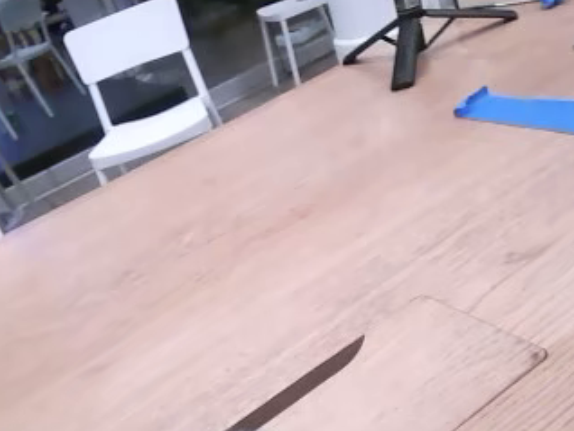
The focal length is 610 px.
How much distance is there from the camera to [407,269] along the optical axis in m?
0.388

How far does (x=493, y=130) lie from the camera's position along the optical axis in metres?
0.518

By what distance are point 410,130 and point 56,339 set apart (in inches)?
14.37

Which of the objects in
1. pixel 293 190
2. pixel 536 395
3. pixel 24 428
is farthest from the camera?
pixel 293 190

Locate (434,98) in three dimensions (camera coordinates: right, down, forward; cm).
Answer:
(14.5, -11.6, 63.2)

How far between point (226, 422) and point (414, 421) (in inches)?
4.01

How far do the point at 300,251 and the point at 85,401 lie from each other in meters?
0.185

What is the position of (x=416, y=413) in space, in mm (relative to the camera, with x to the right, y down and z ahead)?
(60, 92, 284)

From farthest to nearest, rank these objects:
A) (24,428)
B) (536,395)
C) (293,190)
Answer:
(293,190) > (24,428) > (536,395)

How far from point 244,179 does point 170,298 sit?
0.206 meters

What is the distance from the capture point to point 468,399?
282mm

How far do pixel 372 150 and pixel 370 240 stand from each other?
0.161 meters

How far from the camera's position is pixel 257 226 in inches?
20.76

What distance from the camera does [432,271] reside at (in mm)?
379

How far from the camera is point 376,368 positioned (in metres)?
0.320

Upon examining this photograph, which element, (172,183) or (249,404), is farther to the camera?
(172,183)

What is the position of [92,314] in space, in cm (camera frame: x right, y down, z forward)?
(-16.2, 8.3, 49.6)

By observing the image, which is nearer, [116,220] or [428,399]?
[428,399]

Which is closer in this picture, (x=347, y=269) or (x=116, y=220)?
(x=347, y=269)

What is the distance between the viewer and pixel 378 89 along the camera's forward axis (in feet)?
2.395

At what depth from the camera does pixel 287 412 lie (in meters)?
0.315

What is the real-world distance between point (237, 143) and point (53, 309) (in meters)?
0.327

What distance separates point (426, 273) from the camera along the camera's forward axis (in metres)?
0.378
